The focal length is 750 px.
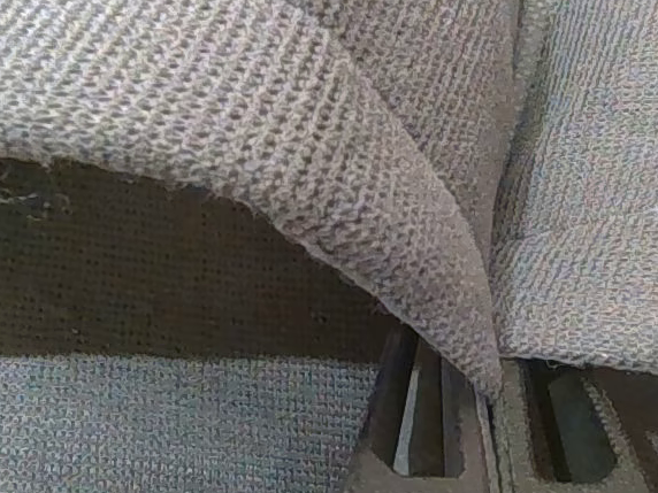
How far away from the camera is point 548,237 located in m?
0.118

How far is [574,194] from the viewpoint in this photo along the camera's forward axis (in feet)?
0.391

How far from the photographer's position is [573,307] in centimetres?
10.8

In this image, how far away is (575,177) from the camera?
121 mm

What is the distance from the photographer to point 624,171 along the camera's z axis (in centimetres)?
11.8

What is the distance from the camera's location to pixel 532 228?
11.9 cm

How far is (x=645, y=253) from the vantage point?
10.8 cm

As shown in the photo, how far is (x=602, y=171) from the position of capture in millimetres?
119

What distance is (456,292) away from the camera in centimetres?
9.8
